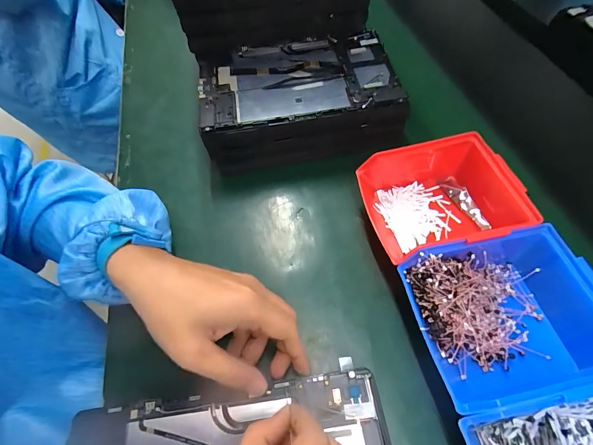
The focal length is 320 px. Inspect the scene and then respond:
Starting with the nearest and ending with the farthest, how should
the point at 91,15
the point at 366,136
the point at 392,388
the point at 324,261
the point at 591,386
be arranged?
the point at 591,386 < the point at 392,388 < the point at 324,261 < the point at 366,136 < the point at 91,15

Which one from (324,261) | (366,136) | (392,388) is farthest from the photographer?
(366,136)

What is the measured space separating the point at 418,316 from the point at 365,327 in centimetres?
6.0

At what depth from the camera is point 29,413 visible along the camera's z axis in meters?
0.300

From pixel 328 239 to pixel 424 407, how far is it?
0.588 ft

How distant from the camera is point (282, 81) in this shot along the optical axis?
0.393 meters

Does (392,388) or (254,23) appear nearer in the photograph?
(392,388)

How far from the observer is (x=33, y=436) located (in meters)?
0.290

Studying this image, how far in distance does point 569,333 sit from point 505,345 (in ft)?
0.180

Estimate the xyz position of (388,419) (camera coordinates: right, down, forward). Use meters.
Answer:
(0.079, 0.169, 0.276)

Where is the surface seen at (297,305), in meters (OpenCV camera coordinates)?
(0.001, 0.086, 0.332)

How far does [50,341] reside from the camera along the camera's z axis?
1.009 feet

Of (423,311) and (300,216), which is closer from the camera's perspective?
(423,311)

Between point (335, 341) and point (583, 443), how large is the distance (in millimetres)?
194

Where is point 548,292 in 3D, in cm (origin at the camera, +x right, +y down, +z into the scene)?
(23.1, 6.4, 29.7)

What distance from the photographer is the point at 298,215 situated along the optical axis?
0.378 meters

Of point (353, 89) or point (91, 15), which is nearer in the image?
point (353, 89)

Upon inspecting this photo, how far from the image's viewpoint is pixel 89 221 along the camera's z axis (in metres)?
0.269

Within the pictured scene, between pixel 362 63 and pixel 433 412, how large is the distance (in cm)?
38.5

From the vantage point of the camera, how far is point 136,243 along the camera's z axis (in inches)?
10.46

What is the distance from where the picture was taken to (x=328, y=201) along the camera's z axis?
0.387m

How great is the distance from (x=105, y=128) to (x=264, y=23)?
66.8cm

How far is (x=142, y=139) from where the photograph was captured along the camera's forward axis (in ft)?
1.583
